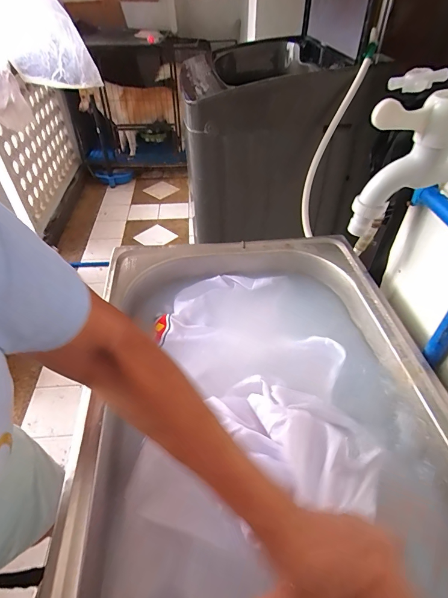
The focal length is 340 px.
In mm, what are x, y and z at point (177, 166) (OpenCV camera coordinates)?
(-339, -960, 2449)

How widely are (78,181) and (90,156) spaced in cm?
19.1

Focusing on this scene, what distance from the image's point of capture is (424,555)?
31.7cm

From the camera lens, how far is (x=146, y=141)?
2.582 meters

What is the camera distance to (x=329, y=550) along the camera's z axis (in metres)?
0.227

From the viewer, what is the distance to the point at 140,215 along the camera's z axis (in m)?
2.176

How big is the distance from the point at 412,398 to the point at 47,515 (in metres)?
0.585

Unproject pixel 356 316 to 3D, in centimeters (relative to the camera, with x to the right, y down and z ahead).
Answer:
(19.7, 2.6, 50.1)

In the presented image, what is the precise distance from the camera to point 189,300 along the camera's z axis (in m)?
0.541

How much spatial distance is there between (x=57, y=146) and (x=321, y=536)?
8.323 ft

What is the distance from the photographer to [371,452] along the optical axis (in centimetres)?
37.3

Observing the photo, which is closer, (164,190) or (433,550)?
(433,550)

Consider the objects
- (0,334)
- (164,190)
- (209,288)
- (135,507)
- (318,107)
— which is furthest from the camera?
(164,190)

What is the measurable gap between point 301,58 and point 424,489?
117.1 centimetres

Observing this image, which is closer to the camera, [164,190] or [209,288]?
[209,288]

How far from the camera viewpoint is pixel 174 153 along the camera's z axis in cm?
247.2

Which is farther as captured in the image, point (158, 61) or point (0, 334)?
point (158, 61)

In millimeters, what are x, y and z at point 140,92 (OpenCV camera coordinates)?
(-527, -1294, 2116)

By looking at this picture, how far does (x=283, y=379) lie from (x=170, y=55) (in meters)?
2.546

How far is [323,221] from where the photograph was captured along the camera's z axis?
1.206 meters

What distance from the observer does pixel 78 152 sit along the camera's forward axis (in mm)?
2359

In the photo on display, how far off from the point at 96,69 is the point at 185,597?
2.117 meters

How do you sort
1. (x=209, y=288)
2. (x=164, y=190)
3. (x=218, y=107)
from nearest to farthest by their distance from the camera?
(x=209, y=288) → (x=218, y=107) → (x=164, y=190)
